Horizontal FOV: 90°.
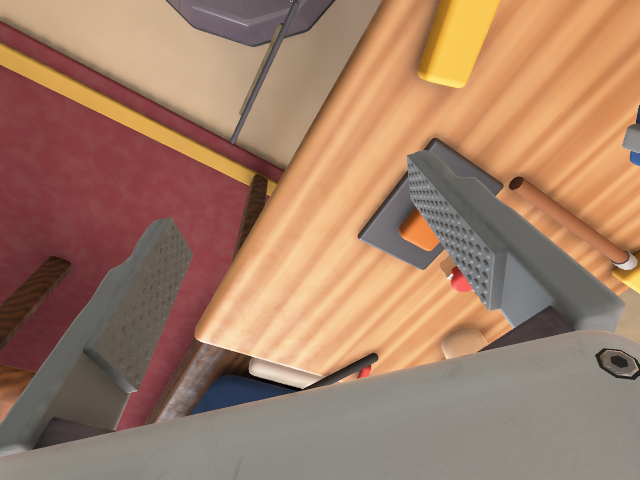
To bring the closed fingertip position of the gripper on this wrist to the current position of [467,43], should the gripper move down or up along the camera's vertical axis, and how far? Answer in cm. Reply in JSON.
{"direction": "up", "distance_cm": 18.8}

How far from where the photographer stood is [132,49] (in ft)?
3.091

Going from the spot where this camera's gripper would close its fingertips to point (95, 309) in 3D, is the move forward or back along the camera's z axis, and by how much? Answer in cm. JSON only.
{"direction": "back", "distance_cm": 4.8}

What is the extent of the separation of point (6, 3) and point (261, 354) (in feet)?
3.754

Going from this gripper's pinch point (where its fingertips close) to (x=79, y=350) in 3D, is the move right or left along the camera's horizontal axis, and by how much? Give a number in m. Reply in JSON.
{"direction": "left", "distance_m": 0.051}

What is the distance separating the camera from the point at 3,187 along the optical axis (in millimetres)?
1110

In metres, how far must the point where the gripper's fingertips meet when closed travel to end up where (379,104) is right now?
0.306

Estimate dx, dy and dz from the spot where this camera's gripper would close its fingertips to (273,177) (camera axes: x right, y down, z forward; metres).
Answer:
(-0.157, -0.213, 1.027)

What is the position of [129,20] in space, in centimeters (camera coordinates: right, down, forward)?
(-53.4, -61.6, 90.4)

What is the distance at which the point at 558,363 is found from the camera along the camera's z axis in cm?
4.2

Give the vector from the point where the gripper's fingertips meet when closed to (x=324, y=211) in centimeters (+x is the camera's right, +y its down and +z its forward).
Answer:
(1.9, -2.8, 32.9)

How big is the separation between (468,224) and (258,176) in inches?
43.36

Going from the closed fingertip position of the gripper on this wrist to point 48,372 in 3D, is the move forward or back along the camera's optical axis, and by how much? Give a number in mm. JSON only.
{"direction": "back", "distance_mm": 65}

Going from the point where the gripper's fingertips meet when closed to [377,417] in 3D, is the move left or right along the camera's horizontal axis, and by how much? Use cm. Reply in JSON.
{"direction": "right", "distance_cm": 1.9}

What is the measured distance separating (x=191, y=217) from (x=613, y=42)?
1205mm

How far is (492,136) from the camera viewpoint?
0.432m

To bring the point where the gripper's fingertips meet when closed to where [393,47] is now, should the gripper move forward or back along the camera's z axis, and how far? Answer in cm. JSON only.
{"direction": "forward", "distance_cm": 21.9}

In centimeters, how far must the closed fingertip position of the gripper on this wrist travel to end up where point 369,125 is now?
30.5

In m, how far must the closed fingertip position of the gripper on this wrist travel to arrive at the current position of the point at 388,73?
0.309

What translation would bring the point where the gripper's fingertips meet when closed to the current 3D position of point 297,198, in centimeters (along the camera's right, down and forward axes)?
(-2.0, -4.5, 31.4)
